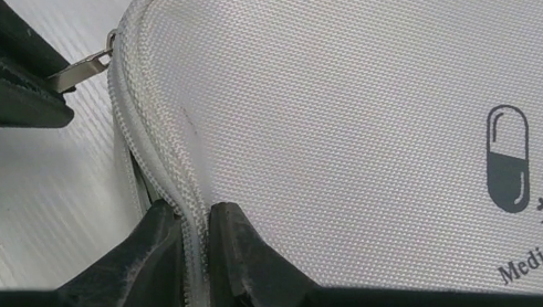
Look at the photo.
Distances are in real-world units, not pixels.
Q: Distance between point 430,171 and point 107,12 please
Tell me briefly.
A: Roughly 163 mm.
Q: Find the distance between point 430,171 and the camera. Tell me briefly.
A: About 166 mm.
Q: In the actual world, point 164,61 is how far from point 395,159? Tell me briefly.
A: Roughly 81 mm.
